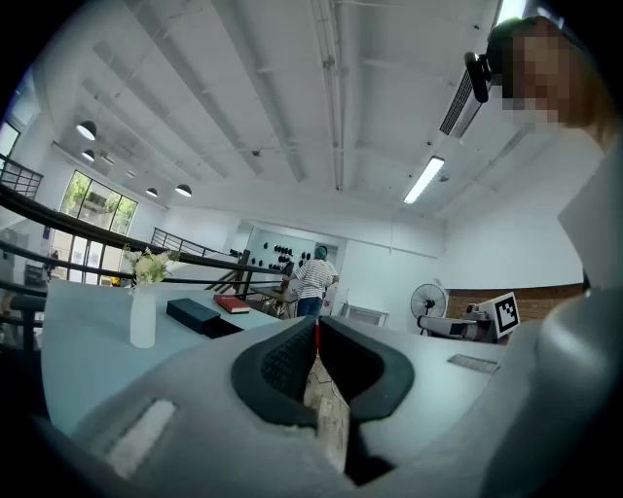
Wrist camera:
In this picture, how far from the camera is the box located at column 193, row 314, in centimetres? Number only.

53

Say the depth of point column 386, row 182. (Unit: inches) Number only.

121

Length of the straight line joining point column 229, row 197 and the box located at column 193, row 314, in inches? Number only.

196

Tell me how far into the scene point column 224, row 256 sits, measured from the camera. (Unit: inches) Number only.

132

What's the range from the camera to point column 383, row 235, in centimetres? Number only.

338

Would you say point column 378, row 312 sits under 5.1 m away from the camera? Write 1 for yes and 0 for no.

1

